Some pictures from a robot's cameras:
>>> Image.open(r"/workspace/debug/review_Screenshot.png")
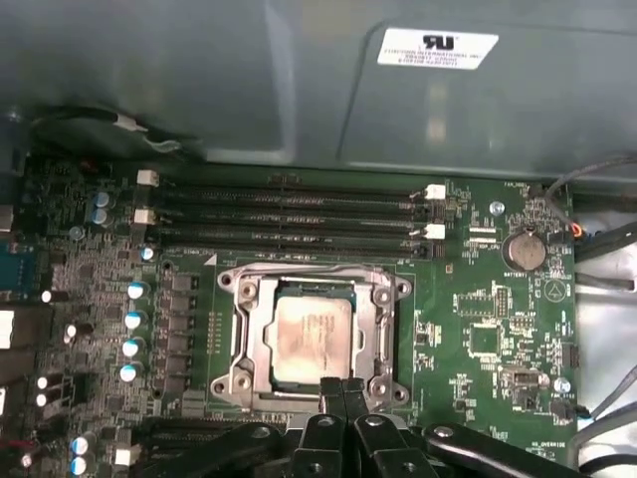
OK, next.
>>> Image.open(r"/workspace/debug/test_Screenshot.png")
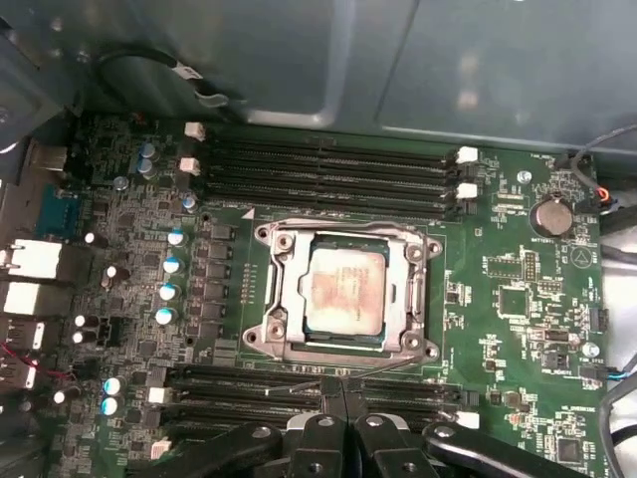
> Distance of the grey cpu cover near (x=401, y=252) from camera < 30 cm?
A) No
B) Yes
B
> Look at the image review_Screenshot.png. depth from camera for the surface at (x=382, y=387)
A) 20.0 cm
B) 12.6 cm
A
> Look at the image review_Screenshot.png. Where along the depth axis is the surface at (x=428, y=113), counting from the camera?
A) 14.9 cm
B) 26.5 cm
A
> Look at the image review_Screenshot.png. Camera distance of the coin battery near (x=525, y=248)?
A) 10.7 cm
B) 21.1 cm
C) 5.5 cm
B
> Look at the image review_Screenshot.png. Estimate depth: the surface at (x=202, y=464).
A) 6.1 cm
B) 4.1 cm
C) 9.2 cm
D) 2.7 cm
C
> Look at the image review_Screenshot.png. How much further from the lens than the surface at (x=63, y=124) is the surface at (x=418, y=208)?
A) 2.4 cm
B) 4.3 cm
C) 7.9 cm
B
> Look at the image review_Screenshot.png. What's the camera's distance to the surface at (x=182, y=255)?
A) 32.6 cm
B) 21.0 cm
B
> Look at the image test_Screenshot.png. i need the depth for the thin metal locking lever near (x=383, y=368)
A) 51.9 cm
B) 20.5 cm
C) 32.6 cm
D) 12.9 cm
B
